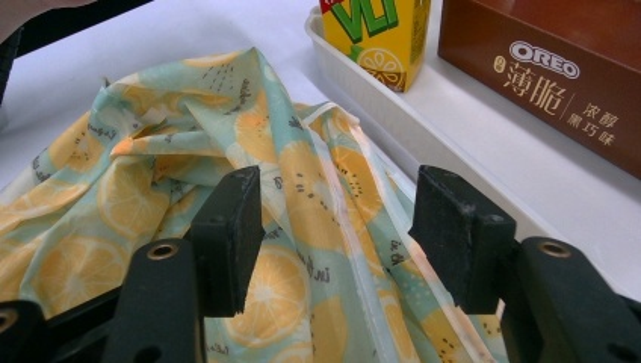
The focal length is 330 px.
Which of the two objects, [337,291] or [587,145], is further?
[587,145]

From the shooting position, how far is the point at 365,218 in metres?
0.150

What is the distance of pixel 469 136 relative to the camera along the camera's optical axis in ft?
0.691

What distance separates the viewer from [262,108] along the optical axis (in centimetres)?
17.1

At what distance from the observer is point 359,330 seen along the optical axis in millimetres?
87

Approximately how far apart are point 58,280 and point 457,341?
7.23 inches

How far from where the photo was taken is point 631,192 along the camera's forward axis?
17.2 centimetres

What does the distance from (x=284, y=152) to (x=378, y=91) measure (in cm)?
10.6

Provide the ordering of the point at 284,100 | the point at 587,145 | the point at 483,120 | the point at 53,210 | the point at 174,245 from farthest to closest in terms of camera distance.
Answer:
the point at 483,120 > the point at 587,145 > the point at 53,210 > the point at 284,100 > the point at 174,245

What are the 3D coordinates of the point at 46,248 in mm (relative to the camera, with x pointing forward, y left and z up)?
(153, 128, -31)

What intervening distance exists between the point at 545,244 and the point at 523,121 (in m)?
0.175

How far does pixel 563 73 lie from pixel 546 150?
0.044 metres

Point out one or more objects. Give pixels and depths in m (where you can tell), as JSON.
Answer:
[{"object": "cloth", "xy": [303, 197], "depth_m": 0.105}, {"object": "tray", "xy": [454, 136]}, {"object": "carton", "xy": [378, 35], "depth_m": 0.218}]

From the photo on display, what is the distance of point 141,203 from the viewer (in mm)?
181

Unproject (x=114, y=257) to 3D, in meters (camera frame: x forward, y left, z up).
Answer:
(0.169, 0.106, -0.039)

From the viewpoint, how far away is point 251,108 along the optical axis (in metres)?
0.172

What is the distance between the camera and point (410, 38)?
209 mm
